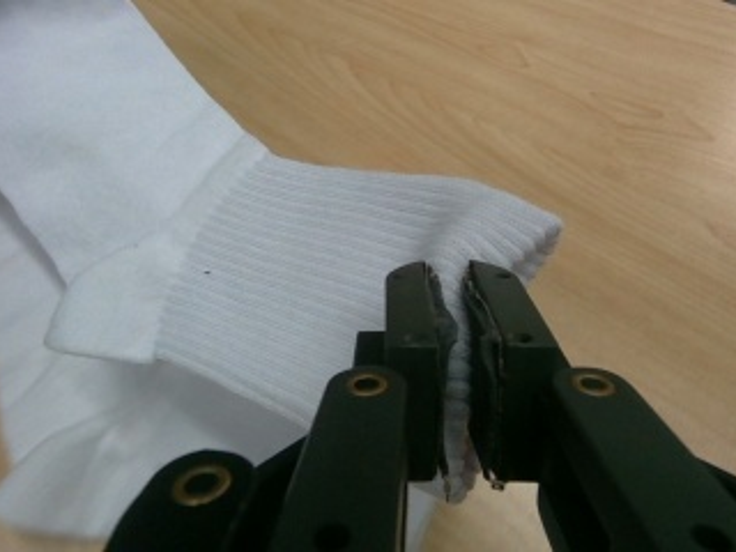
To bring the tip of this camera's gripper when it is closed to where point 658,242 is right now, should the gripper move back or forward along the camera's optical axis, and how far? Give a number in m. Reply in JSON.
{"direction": "forward", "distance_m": 0.090}

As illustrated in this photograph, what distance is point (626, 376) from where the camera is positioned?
177 mm

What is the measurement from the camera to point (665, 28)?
0.878 feet

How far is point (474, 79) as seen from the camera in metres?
0.27

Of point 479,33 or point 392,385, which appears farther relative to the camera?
point 479,33

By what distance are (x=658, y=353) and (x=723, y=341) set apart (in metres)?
0.03

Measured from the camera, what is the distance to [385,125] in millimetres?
256

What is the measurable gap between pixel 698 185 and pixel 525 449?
0.20 meters

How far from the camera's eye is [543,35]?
0.906 ft

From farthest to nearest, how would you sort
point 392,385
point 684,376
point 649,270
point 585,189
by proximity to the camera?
point 585,189
point 649,270
point 684,376
point 392,385

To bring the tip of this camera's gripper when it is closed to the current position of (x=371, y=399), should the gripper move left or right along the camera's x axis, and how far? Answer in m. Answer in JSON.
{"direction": "left", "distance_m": 0.017}

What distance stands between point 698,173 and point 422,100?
138 mm

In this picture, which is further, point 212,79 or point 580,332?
point 212,79

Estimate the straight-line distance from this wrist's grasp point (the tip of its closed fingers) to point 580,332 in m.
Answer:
0.10

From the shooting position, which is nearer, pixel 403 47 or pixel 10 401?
pixel 10 401

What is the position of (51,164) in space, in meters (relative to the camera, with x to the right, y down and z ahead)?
(-0.103, -0.036, 0.170)

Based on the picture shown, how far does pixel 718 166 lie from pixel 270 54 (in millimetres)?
246

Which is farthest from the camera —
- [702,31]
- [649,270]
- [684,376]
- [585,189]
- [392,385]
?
[702,31]

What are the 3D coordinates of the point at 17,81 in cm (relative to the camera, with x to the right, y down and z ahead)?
(-12.2, -6.8, 18.3)

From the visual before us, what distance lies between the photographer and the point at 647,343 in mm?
181

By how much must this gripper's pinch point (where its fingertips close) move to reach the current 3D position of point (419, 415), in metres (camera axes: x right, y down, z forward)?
(-0.009, 0.014, -0.038)

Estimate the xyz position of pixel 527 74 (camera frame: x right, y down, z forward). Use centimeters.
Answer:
(8.6, -10.8, 26.2)

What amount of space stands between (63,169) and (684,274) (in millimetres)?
231

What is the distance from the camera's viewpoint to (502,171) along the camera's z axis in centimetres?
23.1

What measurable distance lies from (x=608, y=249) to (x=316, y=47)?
0.20 meters

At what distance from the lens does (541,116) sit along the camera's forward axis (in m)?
0.25

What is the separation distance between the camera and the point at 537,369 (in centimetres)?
7.1
